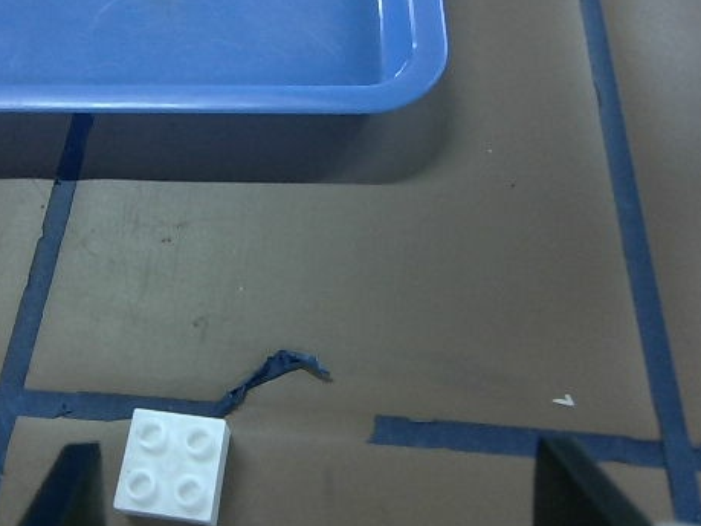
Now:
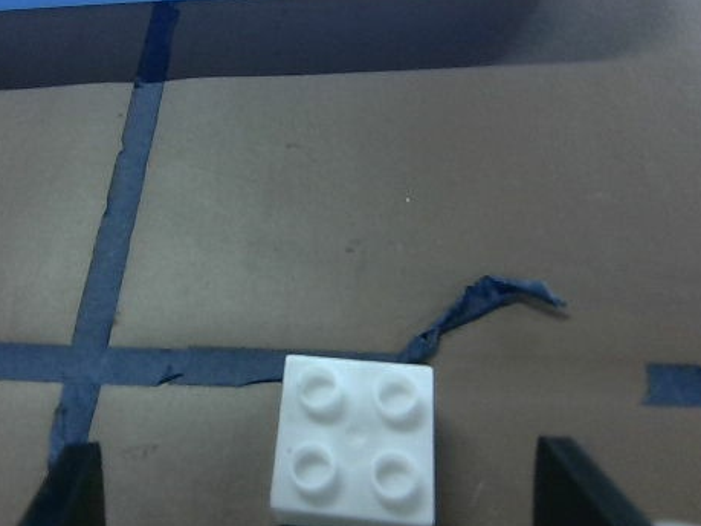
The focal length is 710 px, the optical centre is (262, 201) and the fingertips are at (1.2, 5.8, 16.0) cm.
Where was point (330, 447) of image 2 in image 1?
[153, 471]
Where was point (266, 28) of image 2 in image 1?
[159, 140]
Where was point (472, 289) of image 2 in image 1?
[272, 359]
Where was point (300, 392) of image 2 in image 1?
[138, 435]
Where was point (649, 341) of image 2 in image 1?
[380, 400]
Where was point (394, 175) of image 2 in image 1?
[235, 268]
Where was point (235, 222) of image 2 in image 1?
[120, 299]
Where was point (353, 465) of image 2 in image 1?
[166, 482]
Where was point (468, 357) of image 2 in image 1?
[262, 406]
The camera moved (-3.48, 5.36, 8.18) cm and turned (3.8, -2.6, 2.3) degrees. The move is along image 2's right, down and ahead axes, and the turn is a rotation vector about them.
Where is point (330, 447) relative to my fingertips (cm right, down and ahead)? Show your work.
In image 1: (153, 471)
Lens distortion: small
With the camera's turn undone = (153, 471) rotated by (-3.8, 2.6, -2.3) degrees = (195, 528)
Parallax in x = 195 - 330 = -135 px
Pixels from centre = 195 - 262 = -67 px
Depth = (focal length * move right - pixels from centre * move ahead) / parallax = (710 * (-3.48) - (-67) * 8.18) / (-135) = (-2470.8 - (-548.06)) / (-135) = -1922.74 / (-135) = 14.2 cm
Right of the camera = (x - centre x) * depth / focal length = (330 - 262) * 14.2 / 710 = 1.4 cm
Down from the camera = (y - centre y) * depth / focal length = (447 - 201) * 14.2 / 710 = 4.9 cm
Offset = (right, down, depth) - fingertips = (1.4, 4.9, 14.2) - (1.2, 5.8, 16.0) = (0.2, -0.9, -1.8) cm
Is that point where the fingertips would close? maybe
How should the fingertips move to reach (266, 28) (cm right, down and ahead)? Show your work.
In image 1: (159, 140)
Lens distortion: small
With the camera's turn undone = (159, 140) rotated by (-3.8, 2.6, -2.3) degrees = (191, 191)
Parallax in y = 191 - 28 = 163 px
Pixels from centre = 191 - 201 = -10 px
Depth = (focal length * move down - pixels from centre * move ahead) / parallax = (710 * 5.36 - (-10) * 8.18) / 163 = (3805.6 - (-81.8)) / 163 = 3887.4 / 163 = 23.8 cm
Right of the camera = (x - centre x) * depth / focal length = (266 - 262) * 23.8 / 710 = 0.1 cm
Down from the camera = (y - centre y) * depth / focal length = (28 - 201) * 23.8 / 710 = -5.8 cm
Offset = (right, down, depth) - fingertips = (0.1, -5.8, 23.8) - (1.2, 5.8, 16.0) = (-1.1, -11.6, 7.8) cm
Is that point where the fingertips would close? no
